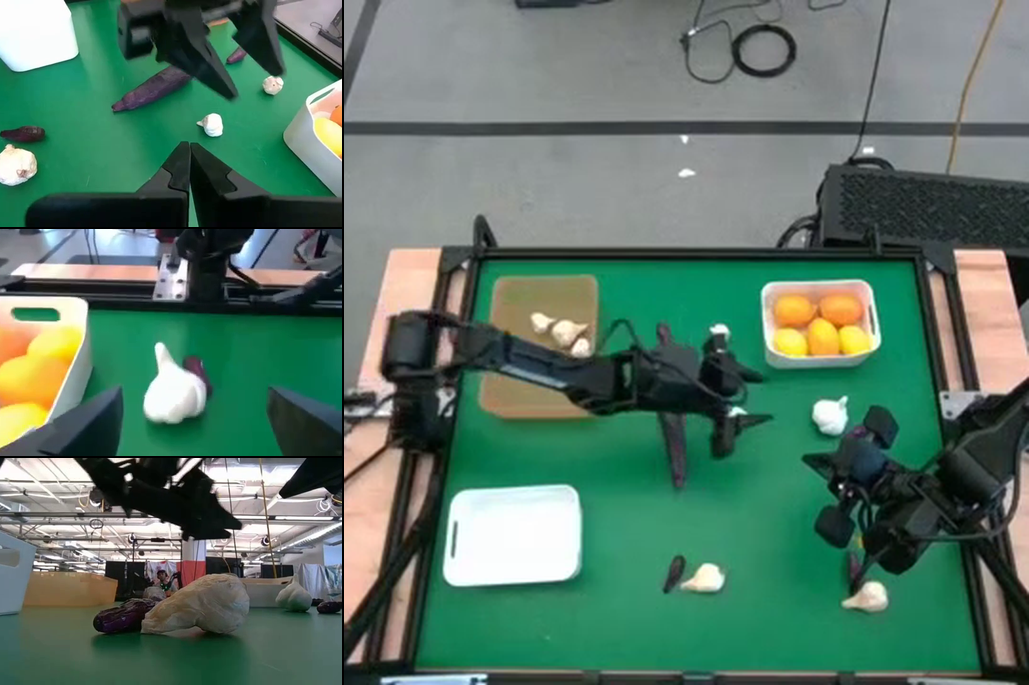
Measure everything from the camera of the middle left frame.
Query: Tool tip moves 6.8 centimetres along its heading. Still short of the bigger garlic bulb at <173, 397> afterwards?
Result: yes
Query: My fingers vs the bigger garlic bulb at <173, 397>: how far apart, left to right? Tell me briefly.
Result: Looks like 0.8 centimetres to the left.
